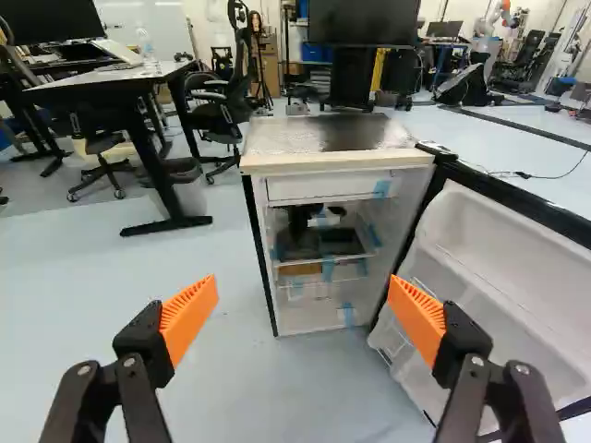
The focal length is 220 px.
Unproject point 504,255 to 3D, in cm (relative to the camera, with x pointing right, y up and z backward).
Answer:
(37.7, -4.6, -41.1)

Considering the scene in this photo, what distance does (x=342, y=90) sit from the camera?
373.6cm

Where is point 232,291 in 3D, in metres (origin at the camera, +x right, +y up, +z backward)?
(-0.373, -0.311, -1.131)

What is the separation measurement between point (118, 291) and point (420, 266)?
1.397 metres

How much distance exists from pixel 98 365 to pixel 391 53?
4723 mm

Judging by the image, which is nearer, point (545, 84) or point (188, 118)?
point (188, 118)

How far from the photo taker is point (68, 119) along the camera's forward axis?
1.384 m

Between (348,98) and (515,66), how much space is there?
17.326ft

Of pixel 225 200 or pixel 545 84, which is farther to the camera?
pixel 545 84

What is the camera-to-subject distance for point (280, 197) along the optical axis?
0.540m

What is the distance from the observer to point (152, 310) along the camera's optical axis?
0.126 metres

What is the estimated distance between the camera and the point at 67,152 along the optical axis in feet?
8.324

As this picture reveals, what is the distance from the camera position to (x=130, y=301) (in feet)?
3.545

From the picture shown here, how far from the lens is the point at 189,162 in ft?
4.526

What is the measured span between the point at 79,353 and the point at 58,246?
91.1 cm

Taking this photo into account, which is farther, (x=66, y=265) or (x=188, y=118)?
(x=188, y=118)

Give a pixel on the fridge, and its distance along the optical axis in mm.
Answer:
(295, 137), 572 mm

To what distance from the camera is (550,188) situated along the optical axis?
2.059m
